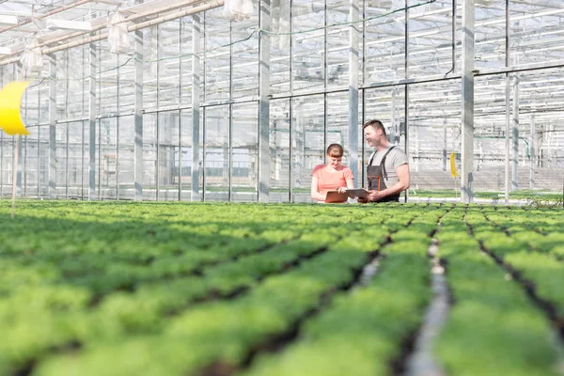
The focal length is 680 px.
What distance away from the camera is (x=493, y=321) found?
2537mm

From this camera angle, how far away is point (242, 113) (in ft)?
90.8

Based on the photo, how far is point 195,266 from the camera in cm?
390

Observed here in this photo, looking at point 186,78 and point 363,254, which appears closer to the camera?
point 363,254

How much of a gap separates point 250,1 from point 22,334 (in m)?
12.6

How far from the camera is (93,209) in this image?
9891mm

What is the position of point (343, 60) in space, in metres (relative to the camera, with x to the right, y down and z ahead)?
(2.37, -4.91, 26.14)

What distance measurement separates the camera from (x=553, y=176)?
37.4 meters

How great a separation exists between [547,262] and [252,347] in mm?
2484

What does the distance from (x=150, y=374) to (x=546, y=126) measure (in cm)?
4416

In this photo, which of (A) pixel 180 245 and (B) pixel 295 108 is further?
(B) pixel 295 108

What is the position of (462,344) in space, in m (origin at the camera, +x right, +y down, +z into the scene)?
(0.59, 0.51, 2.21)

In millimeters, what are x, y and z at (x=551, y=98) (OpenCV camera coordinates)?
(13963, -4654, 35156)

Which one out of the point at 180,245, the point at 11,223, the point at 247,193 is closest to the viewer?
the point at 180,245

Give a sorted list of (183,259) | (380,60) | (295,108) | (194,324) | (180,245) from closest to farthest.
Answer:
(194,324)
(183,259)
(180,245)
(380,60)
(295,108)

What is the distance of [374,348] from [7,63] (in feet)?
99.4

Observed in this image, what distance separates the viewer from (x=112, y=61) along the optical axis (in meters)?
24.9

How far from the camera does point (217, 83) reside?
1088 inches

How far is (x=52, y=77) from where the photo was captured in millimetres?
26203

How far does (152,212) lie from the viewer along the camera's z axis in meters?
8.91

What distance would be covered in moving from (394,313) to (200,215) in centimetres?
559

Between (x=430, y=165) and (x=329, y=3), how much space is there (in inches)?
1149

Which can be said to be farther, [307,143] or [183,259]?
[307,143]
